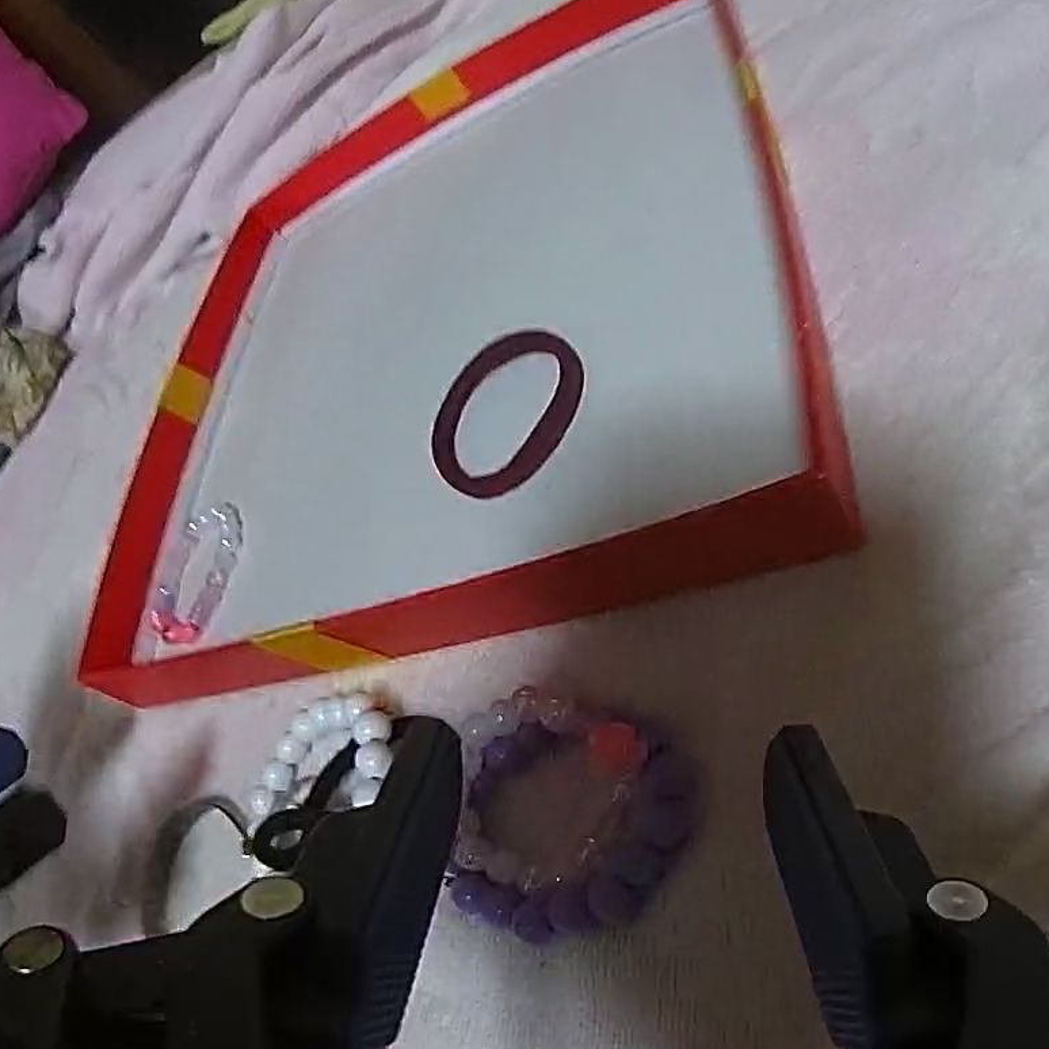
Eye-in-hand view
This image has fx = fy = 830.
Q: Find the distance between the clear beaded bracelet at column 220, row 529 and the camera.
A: Roughly 29.3 cm.
